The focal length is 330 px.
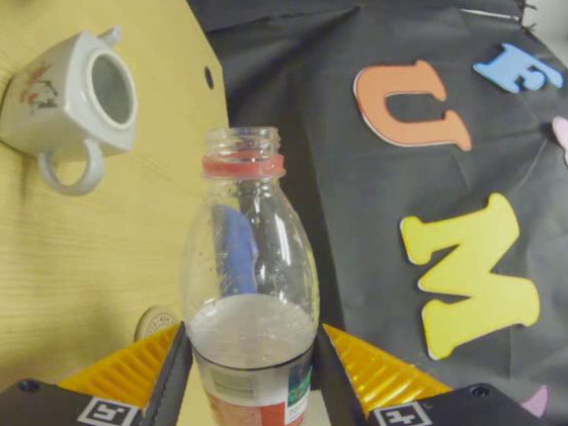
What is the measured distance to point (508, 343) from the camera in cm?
56.5

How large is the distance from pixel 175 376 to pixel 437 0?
1.530 m

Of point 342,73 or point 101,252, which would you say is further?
point 342,73

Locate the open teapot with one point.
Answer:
[68, 103]

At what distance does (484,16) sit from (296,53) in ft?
3.423

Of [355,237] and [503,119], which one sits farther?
[503,119]

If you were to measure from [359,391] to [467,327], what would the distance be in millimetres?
672

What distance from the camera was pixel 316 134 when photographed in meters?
0.775

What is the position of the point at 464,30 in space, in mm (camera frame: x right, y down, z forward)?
(770, -816, 978)

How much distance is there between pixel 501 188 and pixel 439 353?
49.6 cm

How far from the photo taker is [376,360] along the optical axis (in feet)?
0.370

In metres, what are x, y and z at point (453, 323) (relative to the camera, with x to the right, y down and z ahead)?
(0.371, 0.279, 0.603)

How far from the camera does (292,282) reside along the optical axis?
123 millimetres

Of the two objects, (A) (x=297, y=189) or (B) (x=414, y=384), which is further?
(A) (x=297, y=189)

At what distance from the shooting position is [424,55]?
35.57 inches

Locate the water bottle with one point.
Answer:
(249, 290)

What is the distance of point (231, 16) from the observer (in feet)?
3.009

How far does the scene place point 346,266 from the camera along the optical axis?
0.661 m

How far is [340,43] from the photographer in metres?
0.901
